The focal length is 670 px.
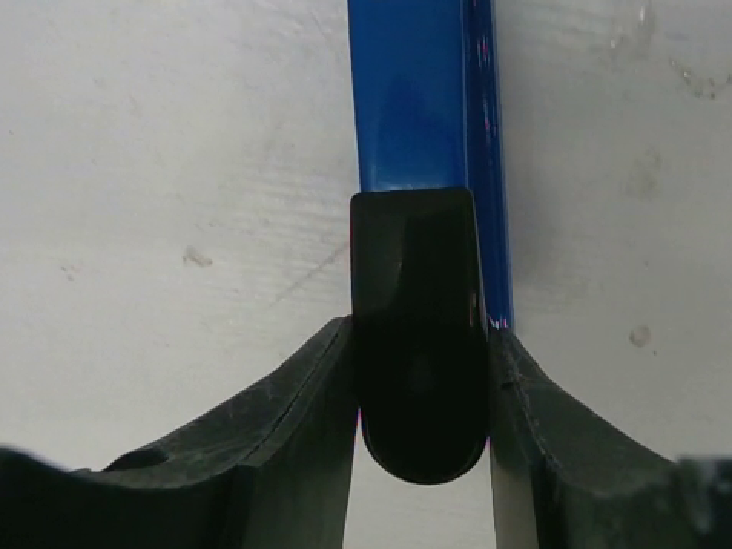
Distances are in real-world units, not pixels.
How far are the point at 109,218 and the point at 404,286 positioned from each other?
11.6cm

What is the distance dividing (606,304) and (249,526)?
0.489 ft

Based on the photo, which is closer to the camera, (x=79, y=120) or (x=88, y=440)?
(x=79, y=120)

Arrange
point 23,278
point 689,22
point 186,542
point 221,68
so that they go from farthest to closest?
point 23,278 > point 221,68 > point 689,22 > point 186,542

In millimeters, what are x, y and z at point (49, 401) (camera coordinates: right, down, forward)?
(-105, 42, 237)

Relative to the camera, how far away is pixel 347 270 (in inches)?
8.01

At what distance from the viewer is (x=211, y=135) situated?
0.642 ft

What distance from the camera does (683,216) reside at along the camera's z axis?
181 millimetres

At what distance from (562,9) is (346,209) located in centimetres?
8.1

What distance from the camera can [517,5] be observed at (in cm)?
16.9

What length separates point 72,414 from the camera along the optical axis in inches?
9.35

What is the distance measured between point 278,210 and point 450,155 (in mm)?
81

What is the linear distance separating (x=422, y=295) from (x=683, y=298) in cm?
10.1

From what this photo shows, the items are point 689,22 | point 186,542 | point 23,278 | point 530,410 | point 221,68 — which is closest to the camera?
point 186,542

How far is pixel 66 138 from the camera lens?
0.203 meters

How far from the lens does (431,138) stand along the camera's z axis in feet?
0.431

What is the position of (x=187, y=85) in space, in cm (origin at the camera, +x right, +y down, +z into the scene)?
(-4.9, -5.3, 19.1)

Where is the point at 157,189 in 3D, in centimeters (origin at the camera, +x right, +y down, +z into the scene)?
(-6.1, -2.5, 20.4)

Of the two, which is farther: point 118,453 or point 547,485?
point 118,453

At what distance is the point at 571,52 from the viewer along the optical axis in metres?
0.171

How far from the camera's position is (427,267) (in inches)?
5.20

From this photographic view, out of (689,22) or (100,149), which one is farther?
(100,149)

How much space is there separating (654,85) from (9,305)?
208mm
